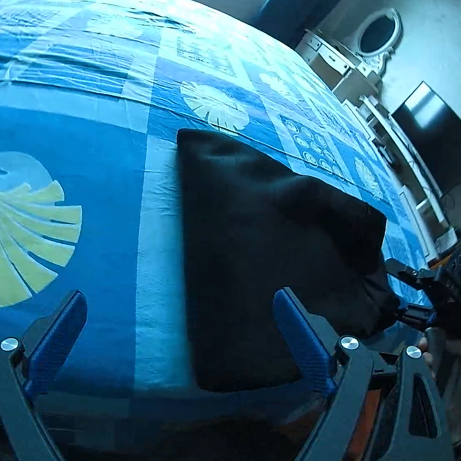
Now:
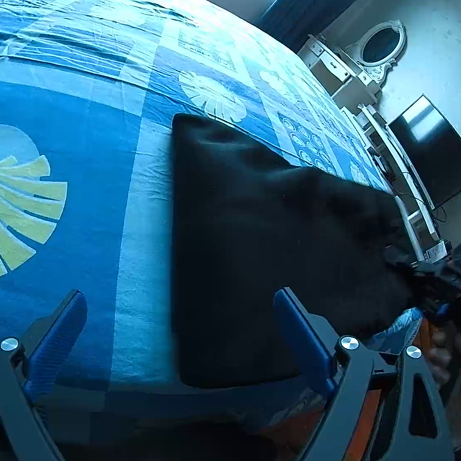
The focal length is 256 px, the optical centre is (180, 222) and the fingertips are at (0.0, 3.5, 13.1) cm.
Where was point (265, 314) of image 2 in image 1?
[269, 317]
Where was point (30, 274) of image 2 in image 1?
[53, 296]
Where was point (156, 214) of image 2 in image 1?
[168, 230]
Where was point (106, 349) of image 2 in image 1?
[129, 360]
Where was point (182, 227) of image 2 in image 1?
[193, 242]
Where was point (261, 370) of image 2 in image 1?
[272, 372]
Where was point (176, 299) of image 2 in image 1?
[190, 309]
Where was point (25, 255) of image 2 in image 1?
[48, 278]
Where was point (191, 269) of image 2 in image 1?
[204, 281]
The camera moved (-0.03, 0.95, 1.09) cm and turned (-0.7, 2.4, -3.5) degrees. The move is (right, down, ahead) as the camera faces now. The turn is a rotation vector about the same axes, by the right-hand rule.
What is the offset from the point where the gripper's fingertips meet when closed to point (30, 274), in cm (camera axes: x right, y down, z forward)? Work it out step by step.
In image 1: (53, 296)
Lens distortion: too large to triangulate
Depth by eye ≈ 13.2 cm
Right of the camera ≈ -9.0 cm
Down from the camera ≈ 3.1 cm
Offset = (right, down, depth) - fingertips = (-9.0, 3.1, 13.2) - (0.0, 3.5, 13.1) = (-9.0, -0.4, 0.1) cm
Would the fingertips close on that exact spot? no
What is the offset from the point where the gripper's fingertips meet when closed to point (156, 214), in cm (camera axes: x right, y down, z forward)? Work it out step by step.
In image 1: (168, 230)
Lens distortion: small
Corrected for the turn = (168, 230) rotated by (0.7, -2.4, 3.5) degrees = (157, 226)
Disparity in y = 226 - 214 = 12 px
Pixels from centre = 226 - 222 = 4 px
Depth = (focal length · move down - pixels from centre · move ahead) / disparity = (256 · 0.95 - 4 · 1.09) / 12 = (243.2 - 4.36) / 12 = 238.84 / 12 = 19.9 cm
Right of the camera = (x - centre x) · depth / focal length = (156 - 180) · 19.9 / 256 = -1.9 cm
Down from the camera = (y - centre y) · depth / focal length = (214 - 222) · 19.9 / 256 = -0.6 cm
Offset = (right, down, depth) - fingertips = (-1.9, -0.6, 19.9) - (0.0, 3.5, 13.1) = (-1.9, -4.1, 6.8) cm
Would the fingertips close on that exact spot? no
